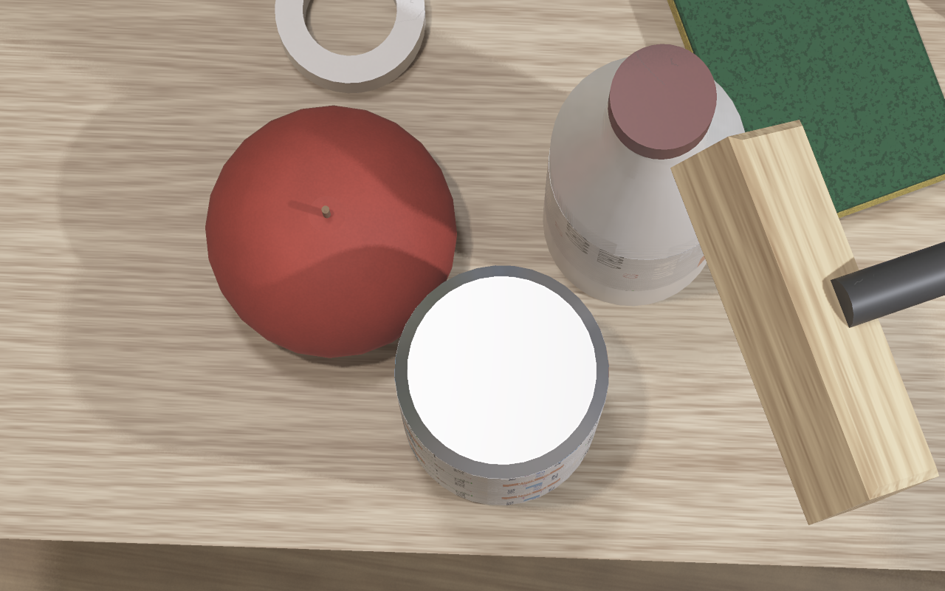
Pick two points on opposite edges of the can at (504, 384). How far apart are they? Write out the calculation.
True size ≈ 6.5 cm
Edges: (398, 400), (608, 369)
Size in the image = √((608 − 398)² + (400 − 369)²) = 212 px
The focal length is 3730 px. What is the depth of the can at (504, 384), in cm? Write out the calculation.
Depth = focal length × true size ÷ size in the image = 3730 × 6.5 ÷ 212 = 114.4 cm
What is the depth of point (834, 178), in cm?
125.0
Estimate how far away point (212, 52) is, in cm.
128.1
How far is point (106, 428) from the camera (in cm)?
126.4
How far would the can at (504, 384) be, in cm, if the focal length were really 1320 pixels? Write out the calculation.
Depth = focal length × true size ÷ size in the image = 1320 × 6.5 ÷ 212 = 40.5 cm
